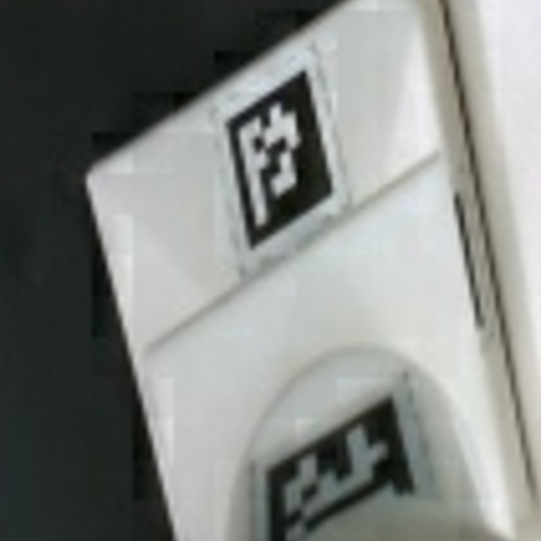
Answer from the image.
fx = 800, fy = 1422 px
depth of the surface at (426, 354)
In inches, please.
5.4

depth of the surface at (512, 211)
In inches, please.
6.6

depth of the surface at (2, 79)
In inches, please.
7.6

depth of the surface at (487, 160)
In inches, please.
6.8

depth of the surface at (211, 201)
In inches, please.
7.1

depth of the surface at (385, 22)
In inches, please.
7.1

